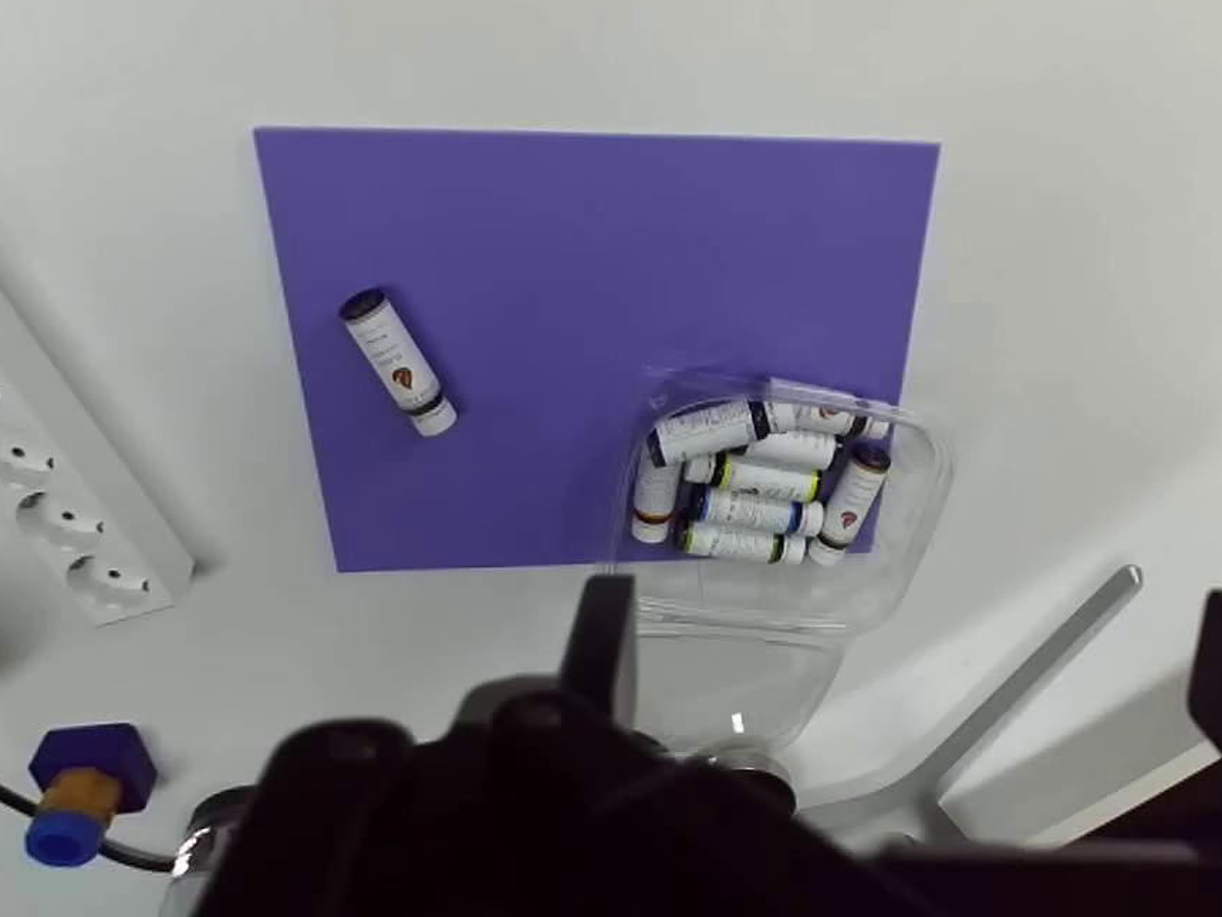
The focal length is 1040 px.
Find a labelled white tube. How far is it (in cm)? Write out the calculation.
Position in the image: (398, 357)
Opposite edges: (357, 296), (441, 433)
Apparent size = √((441 − 357)² + (433 − 296)²) = 161 px
True size ≈ 8.3 cm
Depth = focal length × true size / apparent size = 1040 × 8.3 / 161 = 53.6 cm
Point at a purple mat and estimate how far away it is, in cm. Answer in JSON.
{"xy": [607, 255], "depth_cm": 52.8}
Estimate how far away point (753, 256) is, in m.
0.541
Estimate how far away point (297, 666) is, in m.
0.656
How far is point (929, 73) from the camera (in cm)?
50.1
